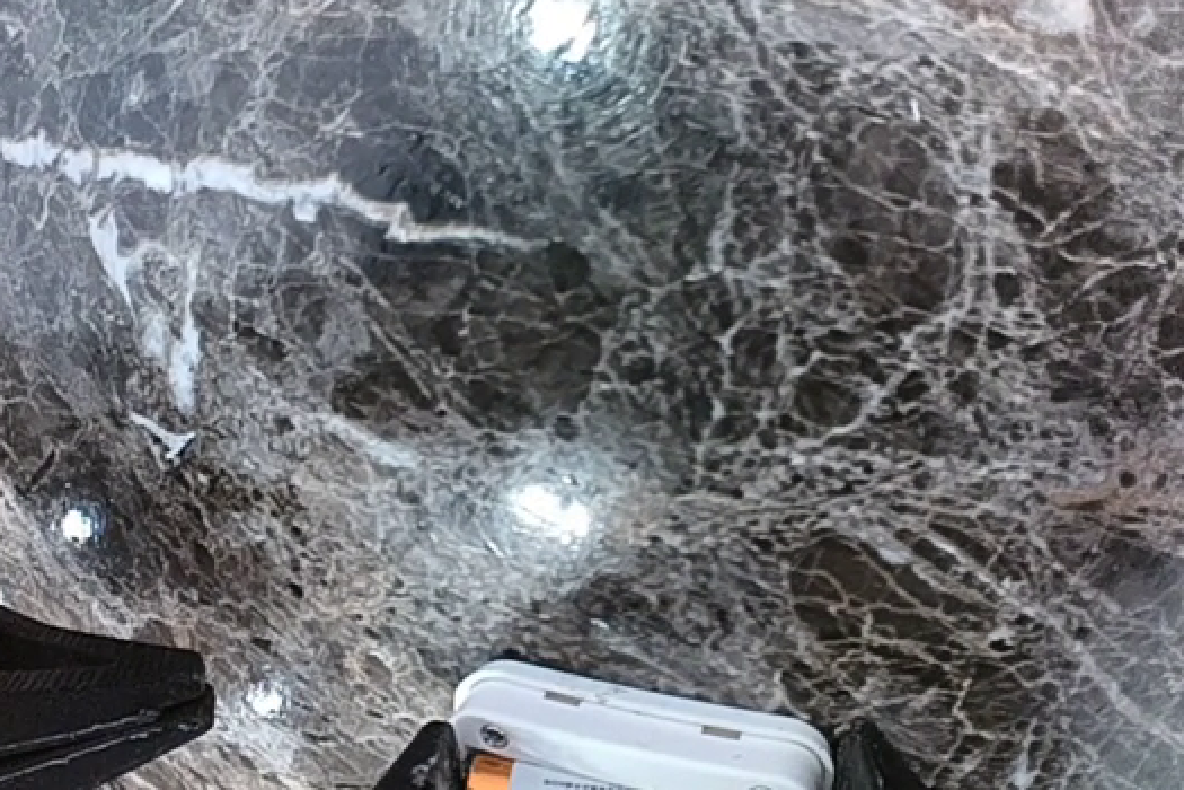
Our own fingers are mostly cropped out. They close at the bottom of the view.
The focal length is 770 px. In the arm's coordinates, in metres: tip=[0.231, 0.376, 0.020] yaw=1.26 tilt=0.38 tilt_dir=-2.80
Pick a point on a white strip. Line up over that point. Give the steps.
White strip: pixel (201, 174)
Where the gripper would land: (646, 760)
Error right in the image ≈ -0.077 m
Error up in the image ≈ 0.080 m
Image right, in the arm's axes = (cos(yaw), sin(yaw)) = (cos(1.26), sin(1.26)) = (0.306, 0.952)
Image up, in the arm's axes = (-sin(yaw), cos(yaw)) = (-0.952, 0.306)
Move = error right × image right + error up × image up = -0.077 × (0.306, 0.952) + 0.080 × (-0.952, 0.306) = (-0.100, -0.049) m
Goal = tip + move = (0.231, 0.376) + (-0.100, -0.049) = (0.131, 0.327) m
Distance to move = √((-0.100)² + (-0.049)²) = 0.111 m
Already lined up (within 0.02 m)? 0.111 ≥ 0.02, so no
